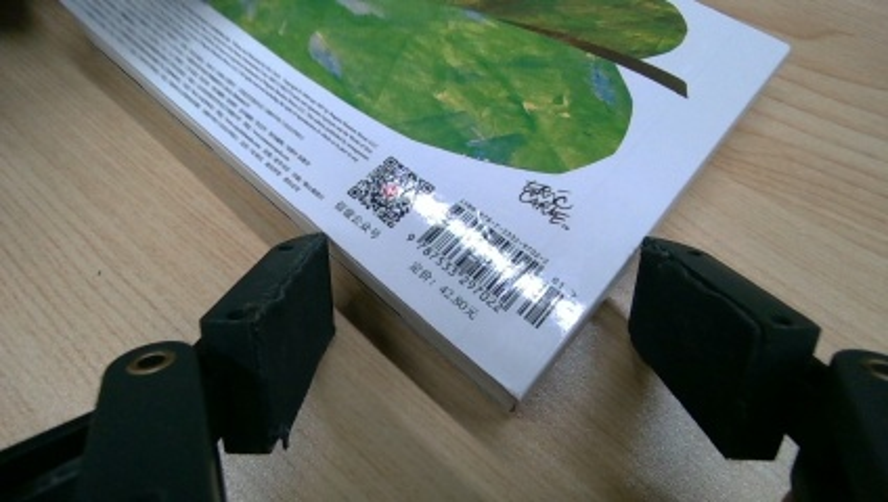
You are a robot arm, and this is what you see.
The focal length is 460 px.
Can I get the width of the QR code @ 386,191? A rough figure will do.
1 centimetre.
